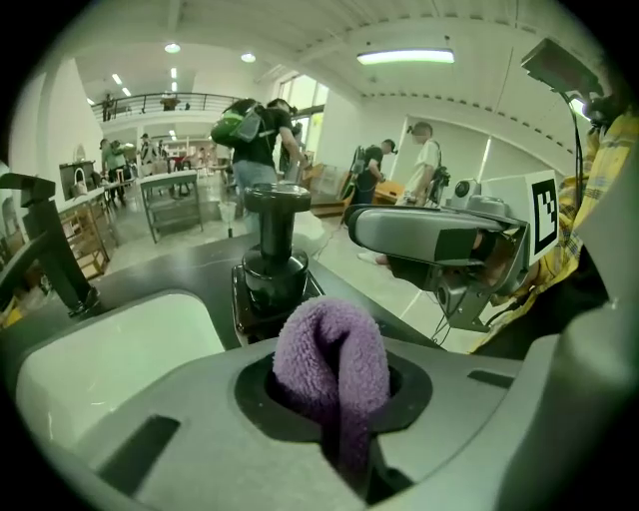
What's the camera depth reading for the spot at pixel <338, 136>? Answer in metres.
~3.43 m
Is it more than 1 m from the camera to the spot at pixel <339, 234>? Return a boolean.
true
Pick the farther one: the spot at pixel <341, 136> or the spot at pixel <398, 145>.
the spot at pixel <341, 136>
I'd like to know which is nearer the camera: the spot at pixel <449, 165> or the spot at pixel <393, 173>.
the spot at pixel <449, 165>
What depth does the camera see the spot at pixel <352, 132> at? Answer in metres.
~3.18 m
